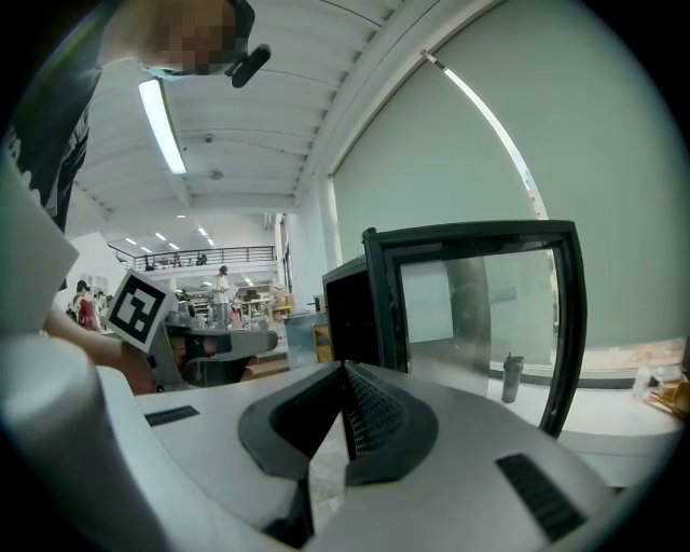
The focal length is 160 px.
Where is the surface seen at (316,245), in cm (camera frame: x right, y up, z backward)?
(-36.5, 45.8, -215.1)

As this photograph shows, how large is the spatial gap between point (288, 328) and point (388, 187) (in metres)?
1.62

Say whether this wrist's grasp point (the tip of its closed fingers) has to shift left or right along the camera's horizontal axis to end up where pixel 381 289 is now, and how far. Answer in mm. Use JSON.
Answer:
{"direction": "right", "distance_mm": 52}

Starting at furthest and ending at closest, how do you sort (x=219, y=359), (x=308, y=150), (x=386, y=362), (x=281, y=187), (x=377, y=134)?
(x=281, y=187)
(x=308, y=150)
(x=377, y=134)
(x=386, y=362)
(x=219, y=359)

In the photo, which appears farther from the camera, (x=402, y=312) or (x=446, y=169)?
(x=446, y=169)

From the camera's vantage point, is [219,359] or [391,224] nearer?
[219,359]

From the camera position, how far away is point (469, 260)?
0.19m

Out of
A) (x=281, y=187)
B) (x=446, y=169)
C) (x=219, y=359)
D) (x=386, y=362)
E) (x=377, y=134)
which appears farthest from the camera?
(x=281, y=187)

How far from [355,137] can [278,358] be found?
305.6cm

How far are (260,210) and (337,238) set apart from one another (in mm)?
1809

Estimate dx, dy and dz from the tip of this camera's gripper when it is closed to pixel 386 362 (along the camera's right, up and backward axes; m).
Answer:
(0.060, -0.050, -0.077)

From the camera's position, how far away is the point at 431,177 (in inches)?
33.52

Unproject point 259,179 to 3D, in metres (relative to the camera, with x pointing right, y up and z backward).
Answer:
(-1.361, 1.614, -2.220)

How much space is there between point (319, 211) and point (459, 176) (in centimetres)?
163.6

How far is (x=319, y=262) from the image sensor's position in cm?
208.2

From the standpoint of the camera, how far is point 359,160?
4.899 ft

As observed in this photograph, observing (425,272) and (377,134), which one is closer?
(425,272)

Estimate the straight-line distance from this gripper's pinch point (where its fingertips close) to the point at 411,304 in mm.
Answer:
136

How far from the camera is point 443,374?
192 mm

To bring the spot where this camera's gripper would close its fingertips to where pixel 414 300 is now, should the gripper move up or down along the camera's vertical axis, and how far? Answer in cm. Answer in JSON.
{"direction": "up", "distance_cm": 2.5}

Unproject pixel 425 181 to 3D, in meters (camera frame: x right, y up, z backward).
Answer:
(0.532, 0.635, -0.901)

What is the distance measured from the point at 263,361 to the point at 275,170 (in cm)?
289.5

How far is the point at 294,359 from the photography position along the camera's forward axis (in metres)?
1.58

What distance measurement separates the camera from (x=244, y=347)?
0.484 ft

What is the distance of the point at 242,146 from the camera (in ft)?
4.95

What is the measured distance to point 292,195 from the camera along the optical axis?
2.87m

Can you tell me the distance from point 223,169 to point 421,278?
288.0 centimetres
